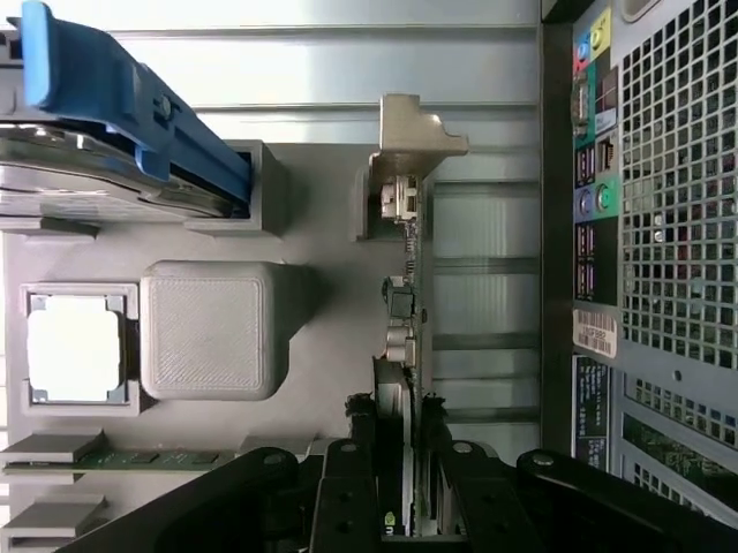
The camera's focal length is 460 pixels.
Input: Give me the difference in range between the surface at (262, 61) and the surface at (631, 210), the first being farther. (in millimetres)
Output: 58
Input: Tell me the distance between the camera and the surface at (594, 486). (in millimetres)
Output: 90
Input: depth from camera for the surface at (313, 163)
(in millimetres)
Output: 229
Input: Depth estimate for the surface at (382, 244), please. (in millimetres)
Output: 230
